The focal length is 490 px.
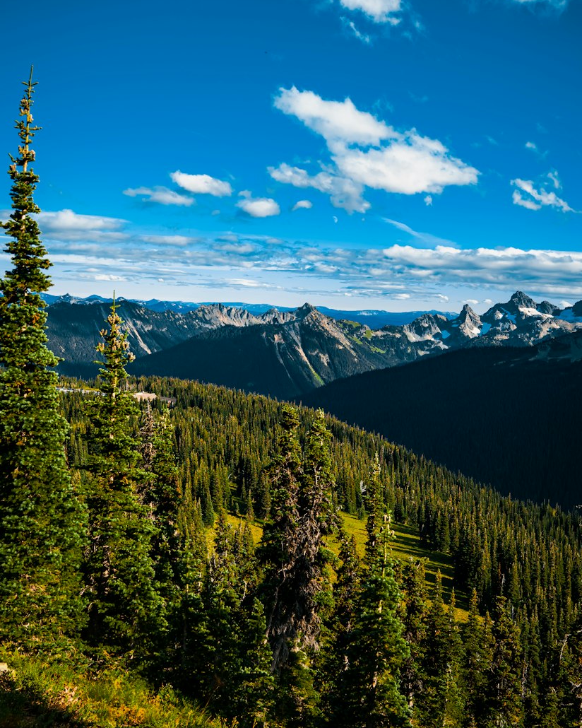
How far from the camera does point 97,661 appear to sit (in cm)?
1966

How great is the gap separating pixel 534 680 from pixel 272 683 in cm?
7503

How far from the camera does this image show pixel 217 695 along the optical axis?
64.6 ft

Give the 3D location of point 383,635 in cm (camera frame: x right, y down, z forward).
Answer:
(395, 1149, 2072)

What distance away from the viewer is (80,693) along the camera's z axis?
43.7 feet

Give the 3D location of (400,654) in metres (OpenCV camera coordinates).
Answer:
(4.68, 12.41, 20.88)

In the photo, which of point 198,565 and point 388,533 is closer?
point 388,533

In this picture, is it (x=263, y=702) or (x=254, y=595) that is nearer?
(x=263, y=702)

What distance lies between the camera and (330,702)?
70.3ft

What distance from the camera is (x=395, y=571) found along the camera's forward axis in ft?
102

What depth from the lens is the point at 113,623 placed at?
2112cm

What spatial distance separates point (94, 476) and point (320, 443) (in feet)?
37.1

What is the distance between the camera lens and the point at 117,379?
24014mm

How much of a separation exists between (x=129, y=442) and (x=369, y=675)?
14.7 meters

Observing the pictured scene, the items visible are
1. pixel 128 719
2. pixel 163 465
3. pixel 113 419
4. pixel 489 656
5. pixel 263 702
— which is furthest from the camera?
pixel 489 656

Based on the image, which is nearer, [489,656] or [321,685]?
[321,685]

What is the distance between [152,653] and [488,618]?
56.1m

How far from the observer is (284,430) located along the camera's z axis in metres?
28.2

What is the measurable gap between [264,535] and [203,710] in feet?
38.8

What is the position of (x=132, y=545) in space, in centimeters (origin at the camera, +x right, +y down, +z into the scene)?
(-712, 820, 2261)

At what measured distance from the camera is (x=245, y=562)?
66809mm

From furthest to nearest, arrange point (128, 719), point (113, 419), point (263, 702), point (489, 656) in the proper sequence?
point (489, 656) → point (113, 419) → point (263, 702) → point (128, 719)

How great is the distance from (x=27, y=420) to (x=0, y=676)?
933 cm
